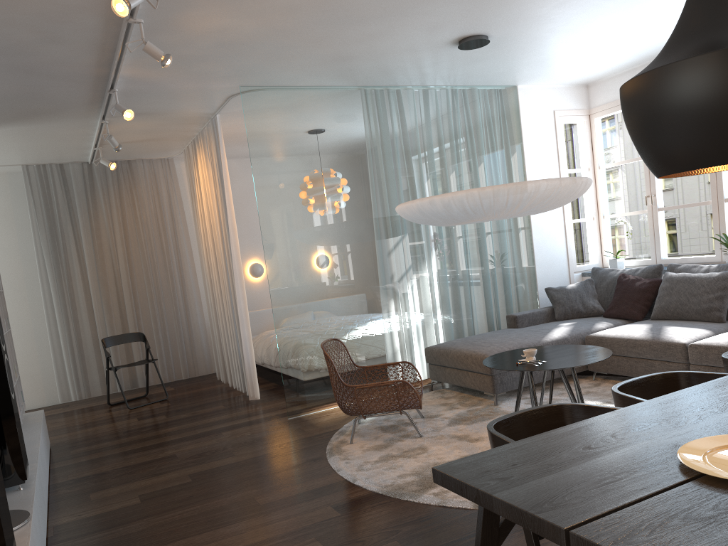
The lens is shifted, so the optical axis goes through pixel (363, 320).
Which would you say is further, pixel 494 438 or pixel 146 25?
pixel 146 25

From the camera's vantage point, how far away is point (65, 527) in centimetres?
357

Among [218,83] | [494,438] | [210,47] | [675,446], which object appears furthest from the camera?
[218,83]

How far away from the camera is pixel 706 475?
1.56 m

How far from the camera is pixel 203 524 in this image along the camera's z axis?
11.1 ft

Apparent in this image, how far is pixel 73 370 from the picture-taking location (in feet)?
24.0

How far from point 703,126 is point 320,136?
173 inches

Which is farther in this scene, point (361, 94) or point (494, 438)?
point (361, 94)

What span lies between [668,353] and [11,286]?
6.92 metres

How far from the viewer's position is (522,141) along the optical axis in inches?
251

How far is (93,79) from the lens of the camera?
4.47 m

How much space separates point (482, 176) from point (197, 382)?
13.9ft

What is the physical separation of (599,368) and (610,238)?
129 ft

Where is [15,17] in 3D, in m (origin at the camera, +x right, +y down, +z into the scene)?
(-1.84, -1.60, 3.32)

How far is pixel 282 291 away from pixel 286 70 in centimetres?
176

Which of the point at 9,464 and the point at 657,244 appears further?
the point at 657,244

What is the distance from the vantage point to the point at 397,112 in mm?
5739

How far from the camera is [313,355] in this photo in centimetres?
547

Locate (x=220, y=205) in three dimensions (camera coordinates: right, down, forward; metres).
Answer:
(-1.42, -1.13, 6.19)

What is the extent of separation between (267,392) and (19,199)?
3748 millimetres

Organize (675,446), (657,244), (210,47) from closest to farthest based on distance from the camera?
(675,446), (210,47), (657,244)

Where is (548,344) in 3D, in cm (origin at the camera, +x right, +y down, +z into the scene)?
(151, 20, 515)

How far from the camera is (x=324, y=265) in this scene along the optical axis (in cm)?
548
